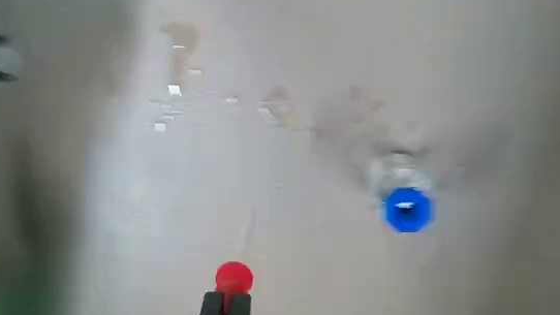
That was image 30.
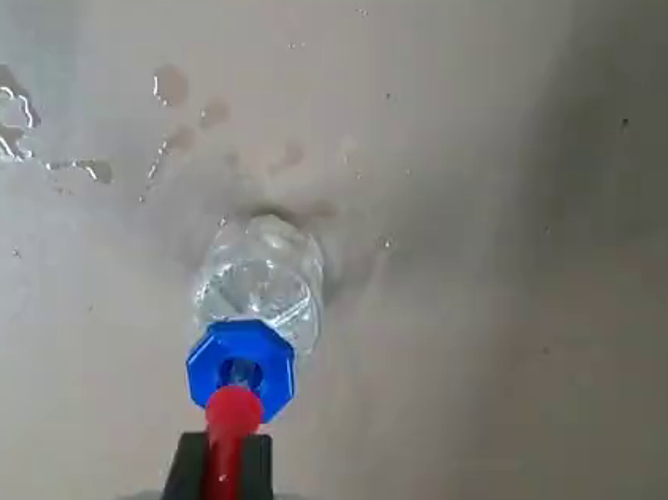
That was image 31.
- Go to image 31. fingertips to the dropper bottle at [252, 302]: 8.8 cm
